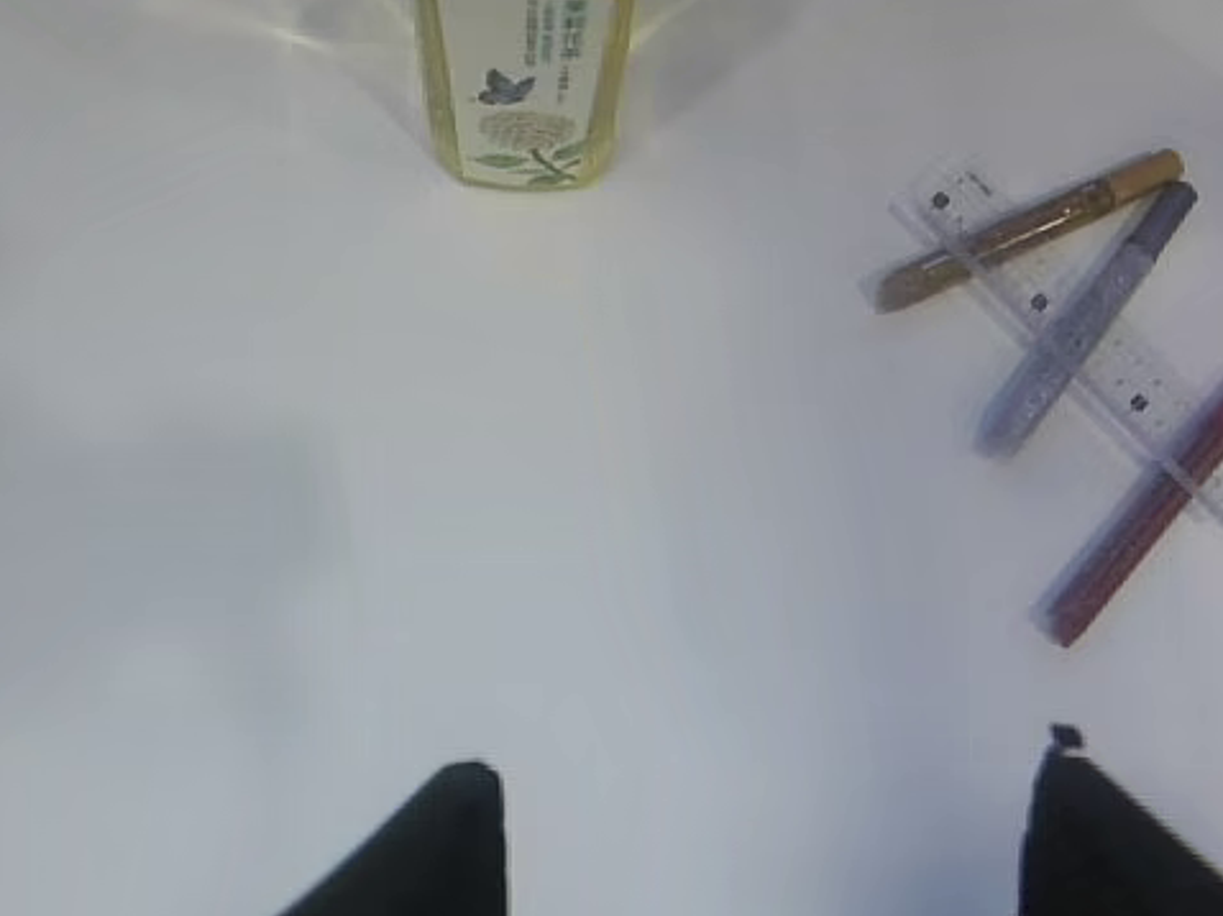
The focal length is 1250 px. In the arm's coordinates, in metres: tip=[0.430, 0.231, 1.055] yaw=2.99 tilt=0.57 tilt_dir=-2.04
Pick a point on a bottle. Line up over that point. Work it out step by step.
Bottle: at (523, 24)
Spot straight below the gripper: (573, 763)
Error right in the image ≈ -0.026 m
Error up in the image ≈ 0.187 m
Image right, in the arm's axes = (cos(yaw), sin(yaw)) = (cos(2.99), sin(2.99)) = (-0.989, 0.151)
Image up, in the arm's axes = (-sin(yaw), cos(yaw)) = (-0.151, -0.989)
Move = error right × image right + error up × image up = -0.026 × (-0.989, 0.151) + 0.187 × (-0.151, -0.989) = (-0.003, -0.189) m
New position = tip + move = (0.430, 0.231) + (-0.003, -0.189) = (0.427, 0.042) m
Distance to move = √((-0.003)² + (-0.189)²) = 0.189 m
Lined up already (within 0.02 m)? 0.189 ≥ 0.02, so no
